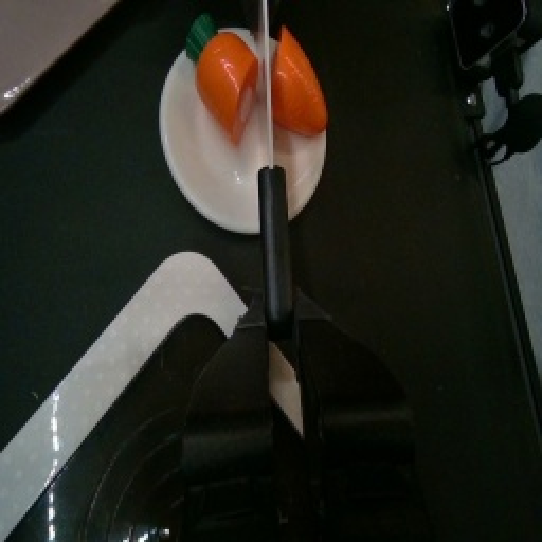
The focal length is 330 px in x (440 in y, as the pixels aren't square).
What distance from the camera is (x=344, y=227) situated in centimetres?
20.9

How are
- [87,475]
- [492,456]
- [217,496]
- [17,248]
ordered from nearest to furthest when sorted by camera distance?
[217,496] → [87,475] → [17,248] → [492,456]

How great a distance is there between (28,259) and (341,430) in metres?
0.171

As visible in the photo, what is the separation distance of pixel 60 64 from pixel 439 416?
27.3 cm

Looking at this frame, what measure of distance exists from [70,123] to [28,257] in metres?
0.058

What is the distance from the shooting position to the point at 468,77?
0.798 ft

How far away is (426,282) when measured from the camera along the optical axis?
217 millimetres

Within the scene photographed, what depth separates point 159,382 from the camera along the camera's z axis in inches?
5.79

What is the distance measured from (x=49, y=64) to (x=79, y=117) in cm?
2.3

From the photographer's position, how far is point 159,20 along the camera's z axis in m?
0.196

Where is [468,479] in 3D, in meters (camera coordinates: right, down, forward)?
(0.124, 0.098, 0.207)

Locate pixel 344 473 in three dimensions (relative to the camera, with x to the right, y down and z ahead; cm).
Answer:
(1.6, 3.4, 7.5)

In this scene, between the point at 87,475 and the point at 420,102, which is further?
the point at 420,102

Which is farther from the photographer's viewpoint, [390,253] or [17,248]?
[390,253]

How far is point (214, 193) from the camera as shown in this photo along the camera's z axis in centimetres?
18.1

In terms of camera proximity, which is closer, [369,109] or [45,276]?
[45,276]

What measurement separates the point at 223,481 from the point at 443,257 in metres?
0.200

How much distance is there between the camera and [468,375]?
0.217 m

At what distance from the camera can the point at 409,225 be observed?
0.220 metres

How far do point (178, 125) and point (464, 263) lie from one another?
196 millimetres

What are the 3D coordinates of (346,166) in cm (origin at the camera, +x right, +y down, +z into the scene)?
(4.8, -5.1, 21.4)

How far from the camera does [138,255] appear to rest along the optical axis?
178mm

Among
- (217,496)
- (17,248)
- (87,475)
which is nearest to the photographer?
(217,496)
